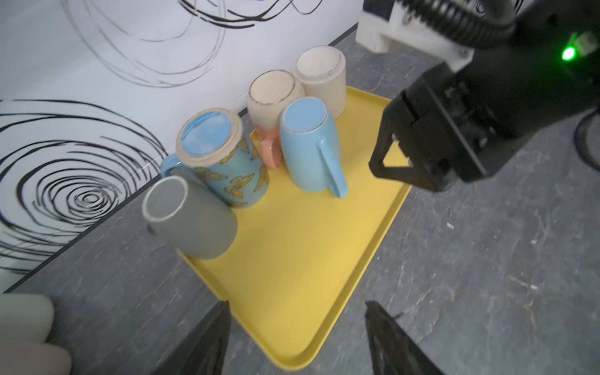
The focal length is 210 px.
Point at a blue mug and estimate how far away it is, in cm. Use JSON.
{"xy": [307, 124], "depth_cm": 23.9}
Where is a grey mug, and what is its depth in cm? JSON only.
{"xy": [190, 219], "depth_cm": 23.1}
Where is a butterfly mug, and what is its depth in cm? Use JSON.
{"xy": [215, 150], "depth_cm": 23.1}
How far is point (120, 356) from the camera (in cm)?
26.4
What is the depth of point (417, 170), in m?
0.15
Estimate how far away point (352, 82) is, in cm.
41.0
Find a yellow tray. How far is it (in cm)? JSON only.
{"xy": [286, 275], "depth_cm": 26.8}
